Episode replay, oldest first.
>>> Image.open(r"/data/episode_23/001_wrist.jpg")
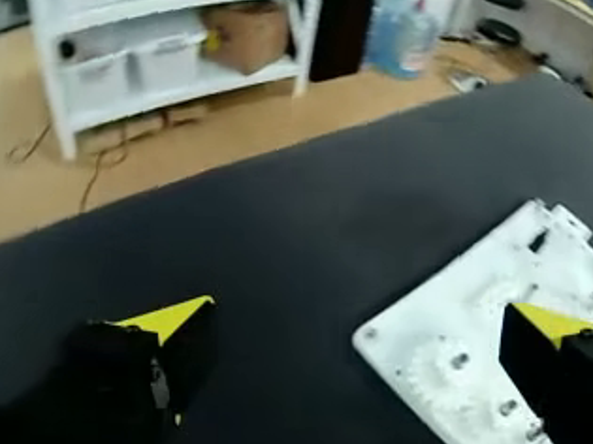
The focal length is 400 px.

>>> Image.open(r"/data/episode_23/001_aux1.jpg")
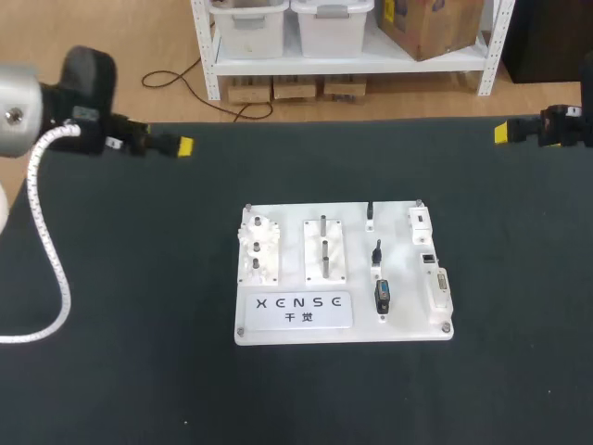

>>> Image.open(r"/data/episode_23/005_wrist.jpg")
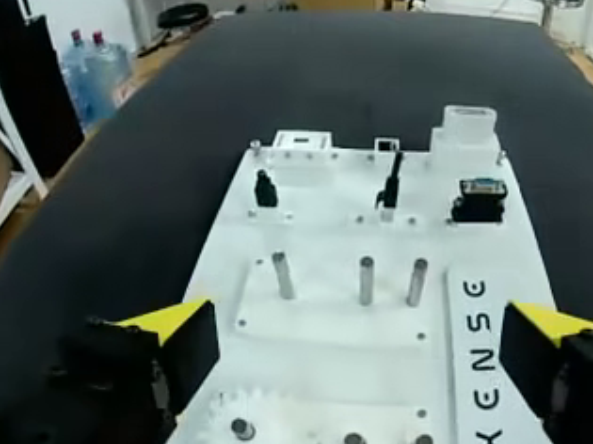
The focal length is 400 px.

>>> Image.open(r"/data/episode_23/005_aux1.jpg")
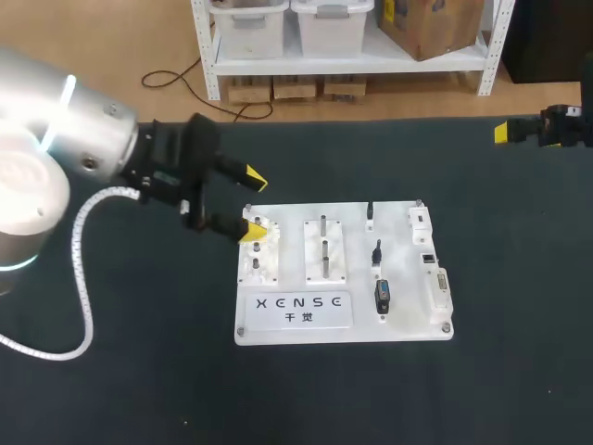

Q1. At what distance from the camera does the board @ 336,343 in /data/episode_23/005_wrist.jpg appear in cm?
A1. 23.3 centimeters or so.

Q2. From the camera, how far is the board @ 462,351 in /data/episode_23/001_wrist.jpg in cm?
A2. About 25.8 centimeters.

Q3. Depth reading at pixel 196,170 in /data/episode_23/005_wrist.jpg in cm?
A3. I'd estimate 38.4 centimeters.

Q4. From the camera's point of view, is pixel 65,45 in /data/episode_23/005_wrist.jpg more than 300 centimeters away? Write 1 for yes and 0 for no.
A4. 0

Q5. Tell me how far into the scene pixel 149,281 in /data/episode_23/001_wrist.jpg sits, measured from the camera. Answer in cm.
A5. 31.9 centimeters.

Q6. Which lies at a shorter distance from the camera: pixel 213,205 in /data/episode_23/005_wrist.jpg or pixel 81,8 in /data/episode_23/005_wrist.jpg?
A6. Looks like pixel 213,205 in /data/episode_23/005_wrist.jpg.

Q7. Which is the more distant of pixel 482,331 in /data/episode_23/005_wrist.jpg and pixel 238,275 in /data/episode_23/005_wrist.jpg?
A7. Pixel 238,275 in /data/episode_23/005_wrist.jpg, it's more distant.

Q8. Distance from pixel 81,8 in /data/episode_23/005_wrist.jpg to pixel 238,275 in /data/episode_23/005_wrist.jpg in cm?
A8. approx 238.2 centimeters

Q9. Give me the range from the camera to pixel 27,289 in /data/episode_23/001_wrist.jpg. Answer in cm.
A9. 28.9 centimeters from the camera.

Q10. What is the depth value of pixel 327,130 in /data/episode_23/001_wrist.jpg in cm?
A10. About 164.7 centimeters from the camera.

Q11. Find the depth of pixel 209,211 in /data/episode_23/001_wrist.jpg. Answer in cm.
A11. About 38.0 centimeters.

